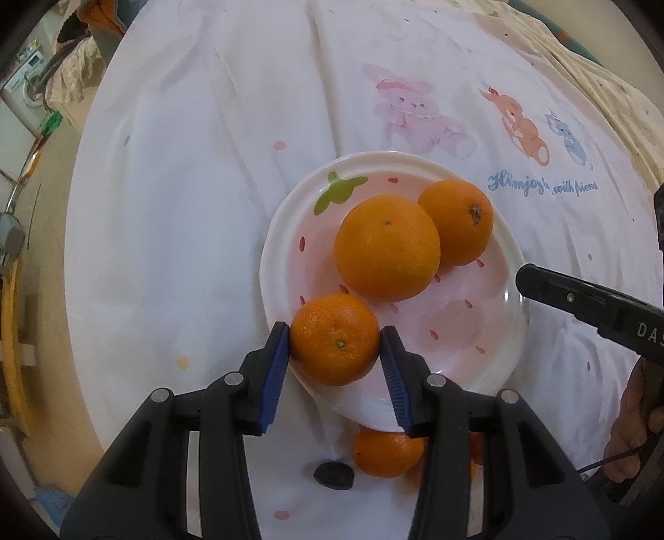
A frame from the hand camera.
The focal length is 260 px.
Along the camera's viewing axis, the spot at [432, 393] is 6.9 centimetres out.
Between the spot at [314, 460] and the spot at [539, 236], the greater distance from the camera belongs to the spot at [539, 236].
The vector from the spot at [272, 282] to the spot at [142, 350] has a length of 9.6 centimetres.
